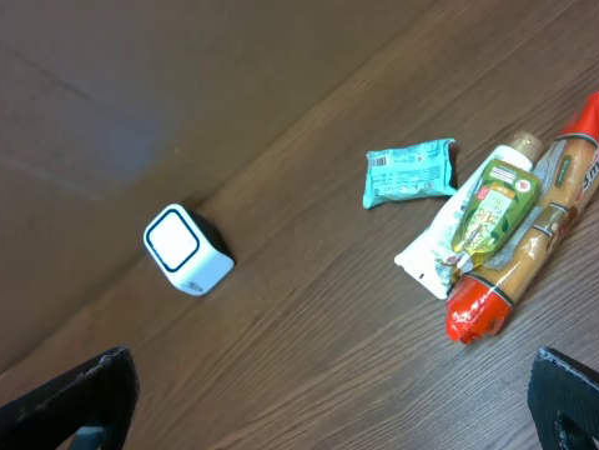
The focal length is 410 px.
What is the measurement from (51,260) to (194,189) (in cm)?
27.1

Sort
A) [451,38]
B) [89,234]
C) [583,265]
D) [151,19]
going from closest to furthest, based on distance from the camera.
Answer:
1. [583,265]
2. [151,19]
3. [451,38]
4. [89,234]

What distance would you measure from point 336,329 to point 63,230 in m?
0.48

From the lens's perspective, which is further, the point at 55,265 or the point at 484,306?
the point at 55,265

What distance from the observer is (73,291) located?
807 millimetres

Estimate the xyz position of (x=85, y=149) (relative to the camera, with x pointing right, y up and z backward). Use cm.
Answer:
(-29.9, 10.6, -59.1)

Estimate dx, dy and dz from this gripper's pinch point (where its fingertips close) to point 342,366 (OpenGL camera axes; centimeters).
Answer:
(4.8, -14.5, -41.5)

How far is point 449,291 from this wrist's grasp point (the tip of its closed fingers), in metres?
0.38

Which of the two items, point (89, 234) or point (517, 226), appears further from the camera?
point (89, 234)

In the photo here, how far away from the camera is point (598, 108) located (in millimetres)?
386

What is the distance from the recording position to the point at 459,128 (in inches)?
20.83

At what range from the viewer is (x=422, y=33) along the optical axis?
61.4 centimetres

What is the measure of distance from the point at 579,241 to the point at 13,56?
65.5cm

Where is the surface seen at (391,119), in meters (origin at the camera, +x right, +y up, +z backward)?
(0.137, 0.157, -0.593)

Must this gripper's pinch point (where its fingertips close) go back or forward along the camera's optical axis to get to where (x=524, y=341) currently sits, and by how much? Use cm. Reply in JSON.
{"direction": "forward", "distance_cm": 31.6}

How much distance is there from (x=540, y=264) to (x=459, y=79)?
295 millimetres

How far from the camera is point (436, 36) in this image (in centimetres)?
59.8

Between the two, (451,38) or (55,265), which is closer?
(451,38)

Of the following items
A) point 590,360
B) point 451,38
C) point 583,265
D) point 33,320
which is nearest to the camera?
point 590,360

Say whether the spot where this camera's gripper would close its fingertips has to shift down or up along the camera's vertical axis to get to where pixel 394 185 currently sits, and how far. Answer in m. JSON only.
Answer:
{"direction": "up", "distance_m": 0.087}

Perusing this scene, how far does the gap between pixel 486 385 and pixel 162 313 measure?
0.52 m

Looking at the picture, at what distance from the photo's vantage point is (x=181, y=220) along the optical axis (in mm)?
640

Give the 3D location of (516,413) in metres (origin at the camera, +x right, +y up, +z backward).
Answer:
(0.221, -0.192, -0.395)

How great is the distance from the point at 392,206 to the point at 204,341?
35.7 centimetres

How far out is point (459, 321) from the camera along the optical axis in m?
0.39

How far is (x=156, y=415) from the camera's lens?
0.65 m

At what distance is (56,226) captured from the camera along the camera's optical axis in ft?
2.22
